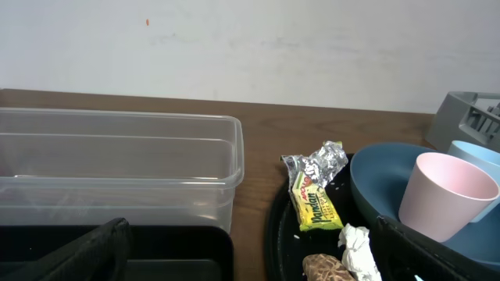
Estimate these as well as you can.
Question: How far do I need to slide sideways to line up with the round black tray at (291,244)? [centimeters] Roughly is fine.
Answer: Around 4 centimeters right.

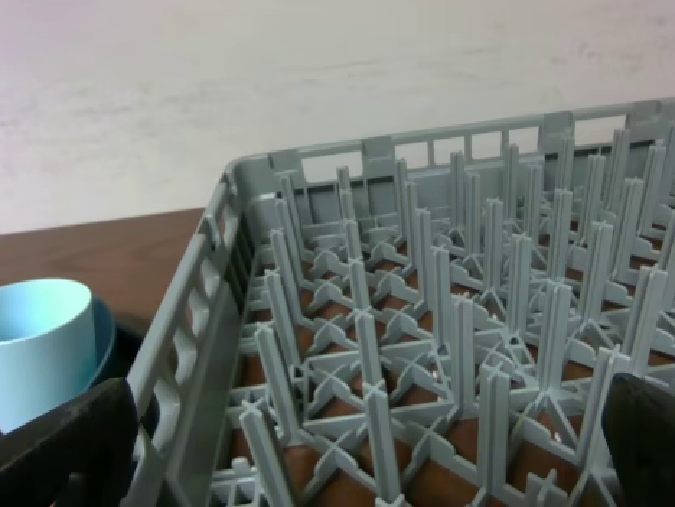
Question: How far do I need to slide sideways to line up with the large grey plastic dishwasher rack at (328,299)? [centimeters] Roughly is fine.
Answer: Around 4 centimeters left.

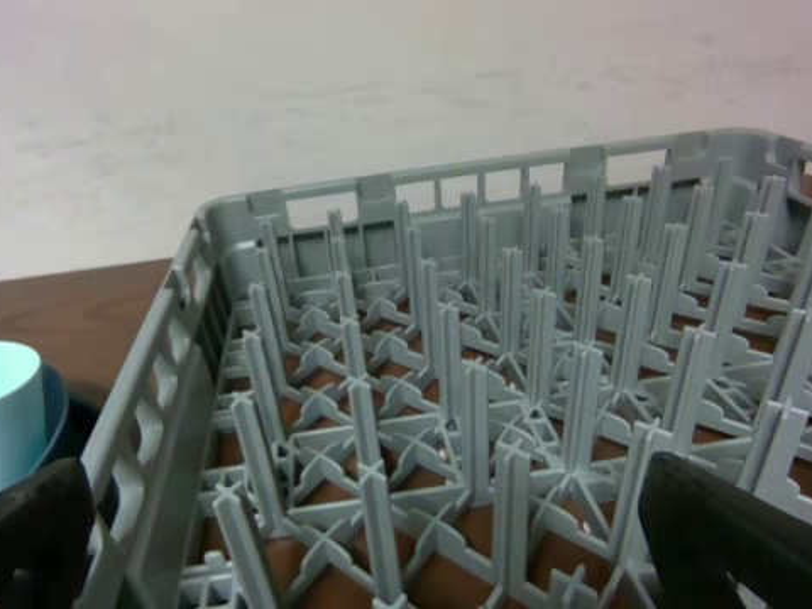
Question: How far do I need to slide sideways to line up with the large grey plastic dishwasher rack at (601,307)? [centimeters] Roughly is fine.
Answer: Around 17 centimeters right.

